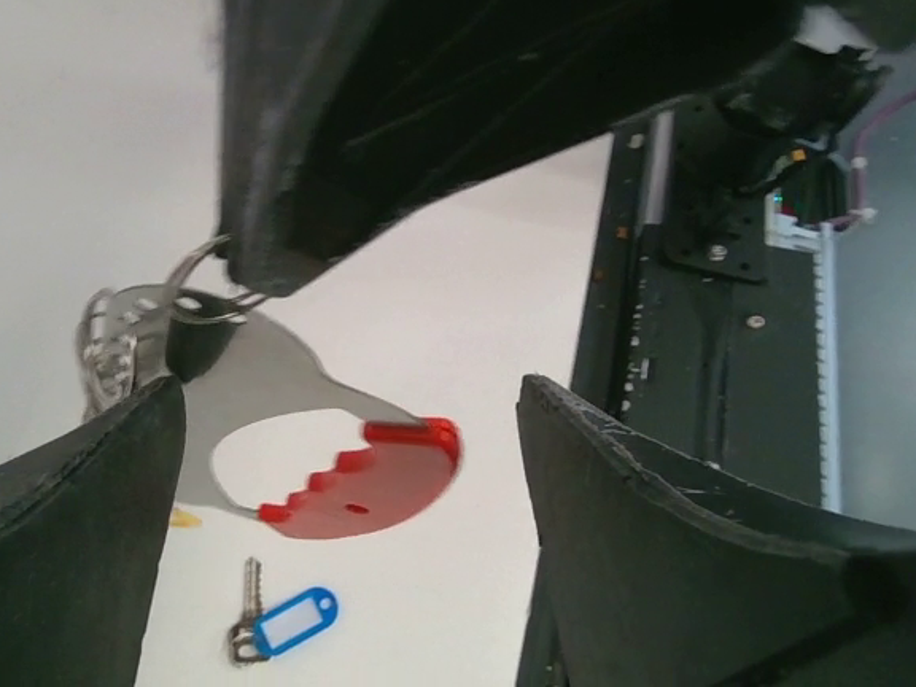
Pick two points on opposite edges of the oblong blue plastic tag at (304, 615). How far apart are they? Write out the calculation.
Physical span: about 4.7 cm
Endpoints: (257, 642), (335, 599)
Span in the image = sqrt((335 - 257)^2 + (642 - 599)^2) = 89 px
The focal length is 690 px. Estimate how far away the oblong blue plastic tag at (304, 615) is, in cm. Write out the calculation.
Distance from the camera = focal length * physical span / span in the image = 690 * 4.7 / 89 = 36.4 cm
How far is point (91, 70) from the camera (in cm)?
57.1
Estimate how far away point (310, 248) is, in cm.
9.9
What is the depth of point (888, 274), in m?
0.47
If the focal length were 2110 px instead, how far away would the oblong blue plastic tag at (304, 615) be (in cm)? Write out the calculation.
Distance from the camera = focal length * physical span / span in the image = 2110 * 4.7 / 89 = 111.4 cm
